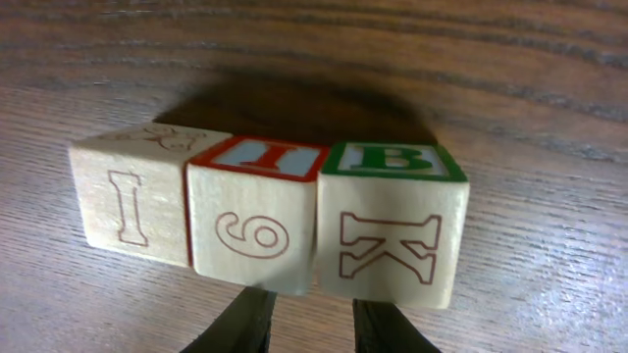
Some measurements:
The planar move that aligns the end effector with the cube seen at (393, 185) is 2 cm to the right and 4 cm up.
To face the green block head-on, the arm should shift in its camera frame up.
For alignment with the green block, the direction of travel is right.
